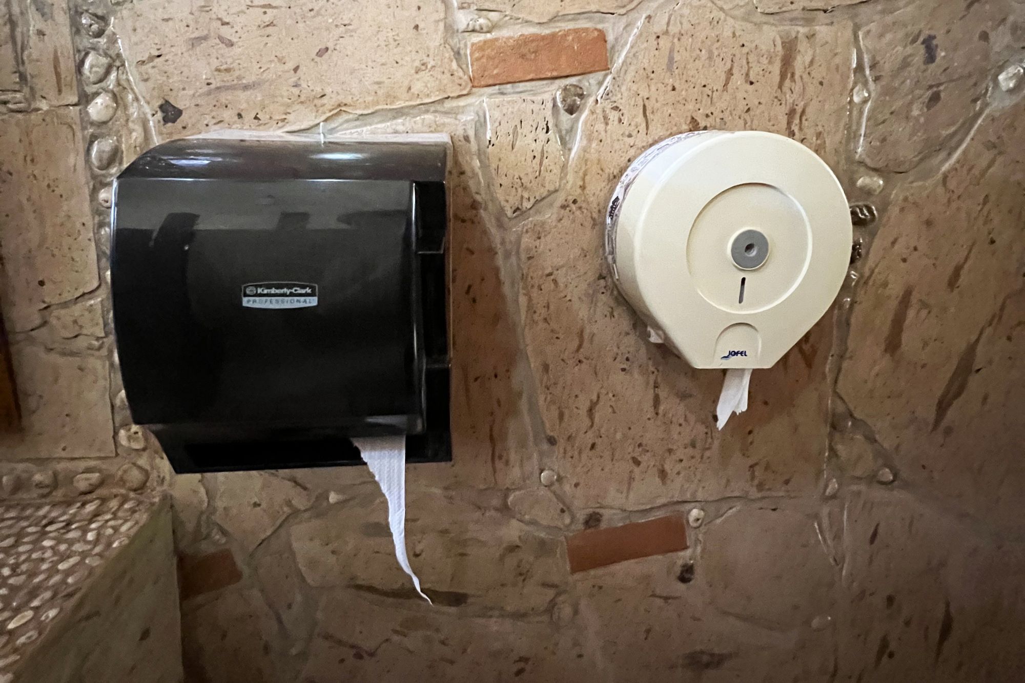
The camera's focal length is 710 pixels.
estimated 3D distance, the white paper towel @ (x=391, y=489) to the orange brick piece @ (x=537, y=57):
54.8 cm
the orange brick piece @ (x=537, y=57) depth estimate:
87.2 cm
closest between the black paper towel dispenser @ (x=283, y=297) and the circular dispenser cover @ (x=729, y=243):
the black paper towel dispenser
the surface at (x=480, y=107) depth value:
87.9 cm
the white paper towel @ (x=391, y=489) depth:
74.4 cm
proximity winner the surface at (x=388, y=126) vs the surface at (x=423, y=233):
the surface at (x=423, y=233)
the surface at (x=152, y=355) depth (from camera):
63.8 cm
